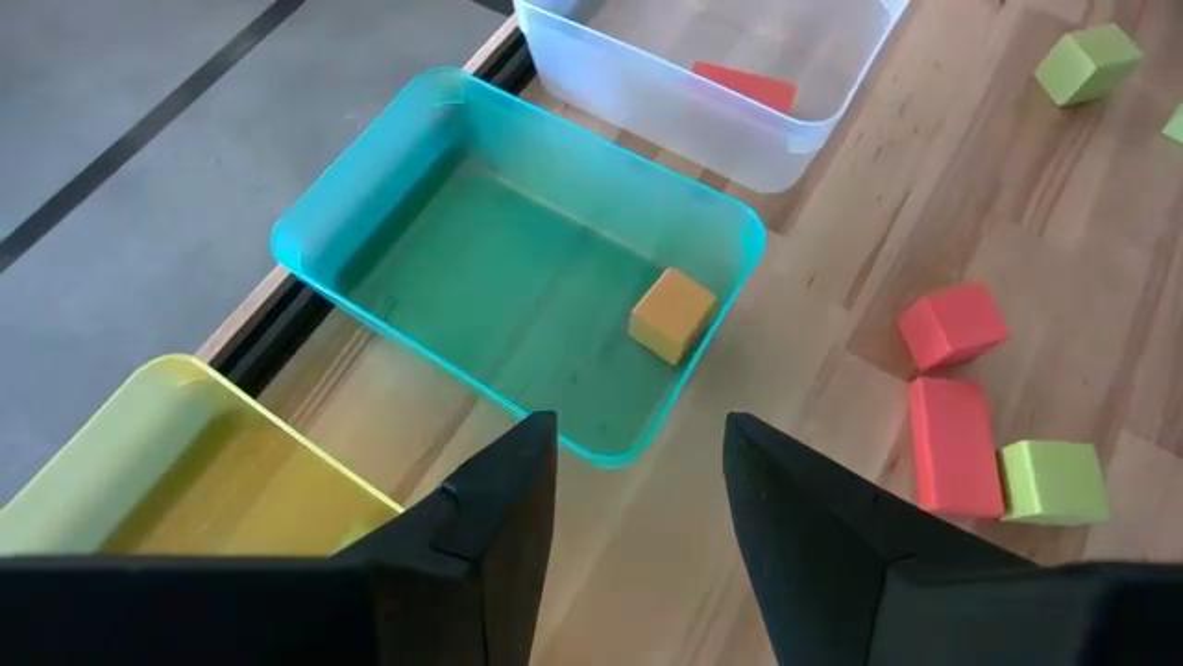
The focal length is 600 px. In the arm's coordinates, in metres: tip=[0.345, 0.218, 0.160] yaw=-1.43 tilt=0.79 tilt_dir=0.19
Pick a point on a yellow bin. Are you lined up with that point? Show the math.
Yellow bin: pixel (176, 465)
Where the gripper would land if lowered vertically: (637, 547)
Gap right in the picture ≈ -0.208 m
Gap up in the picture ≈ 0.032 m
Picture right, in the arm's axes = (cos(yaw), sin(yaw)) = (cos(-1.43), sin(-1.43)) = (0.140, -0.990)
Picture up, in the arm's axes = (-sin(yaw), cos(yaw)) = (0.990, 0.140)
Move = gap right × picture right + gap up × picture up = -0.208 × (0.140, -0.990) + 0.032 × (0.990, 0.140) = (0.003, 0.210) m
Target = tip + move = (0.345, 0.218) + (0.003, 0.210) = (0.348, 0.428) m
Length of the move = √(0.003² + 0.210²) = 0.210 m
Lined up (within 0.02 m)? 0.210 ≥ 0.02, so no
